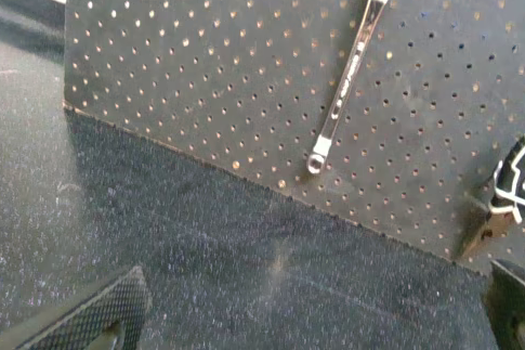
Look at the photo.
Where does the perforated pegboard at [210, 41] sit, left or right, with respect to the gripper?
Hmm, left.
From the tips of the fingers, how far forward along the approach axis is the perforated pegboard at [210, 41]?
0.262 m more.
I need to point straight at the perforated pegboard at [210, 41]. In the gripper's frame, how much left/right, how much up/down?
It's 0.108 m to the left and 0.024 m up in the gripper's frame.
